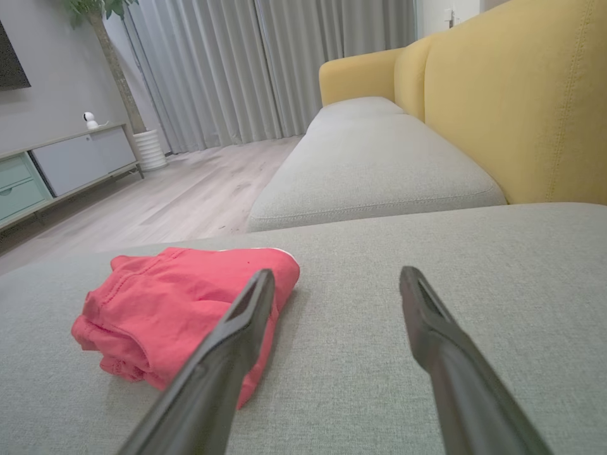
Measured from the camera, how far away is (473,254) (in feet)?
1.043

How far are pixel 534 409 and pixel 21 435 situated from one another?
366 millimetres

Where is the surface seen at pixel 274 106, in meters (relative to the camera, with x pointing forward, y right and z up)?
(3.698, -0.325, 1.369)

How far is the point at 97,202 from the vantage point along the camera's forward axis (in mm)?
2534

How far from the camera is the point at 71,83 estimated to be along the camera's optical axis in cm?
283.8

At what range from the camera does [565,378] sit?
0.585 ft

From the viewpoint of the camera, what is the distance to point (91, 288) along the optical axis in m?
0.414

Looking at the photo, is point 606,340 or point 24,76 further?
point 24,76

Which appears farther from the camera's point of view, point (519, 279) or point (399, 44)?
point (399, 44)

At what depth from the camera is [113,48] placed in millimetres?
3061

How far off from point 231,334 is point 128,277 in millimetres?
224

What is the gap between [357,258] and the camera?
0.348 m

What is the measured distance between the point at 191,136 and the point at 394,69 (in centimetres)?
255.0

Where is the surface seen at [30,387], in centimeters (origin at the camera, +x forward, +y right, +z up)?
(27.4, -24.0, -14.0)

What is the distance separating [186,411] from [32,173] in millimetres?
2626

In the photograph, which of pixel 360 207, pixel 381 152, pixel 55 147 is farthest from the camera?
pixel 55 147

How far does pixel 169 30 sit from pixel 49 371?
408.3 centimetres

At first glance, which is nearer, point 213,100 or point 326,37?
point 326,37

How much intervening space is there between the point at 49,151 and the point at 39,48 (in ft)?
3.426

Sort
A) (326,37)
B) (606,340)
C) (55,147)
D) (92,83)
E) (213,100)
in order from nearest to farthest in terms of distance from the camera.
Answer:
(606,340) → (55,147) → (92,83) → (326,37) → (213,100)

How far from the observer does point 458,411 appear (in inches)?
2.29

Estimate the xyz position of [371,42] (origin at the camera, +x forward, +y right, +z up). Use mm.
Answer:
(3309, 709, 1916)

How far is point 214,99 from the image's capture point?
3753mm
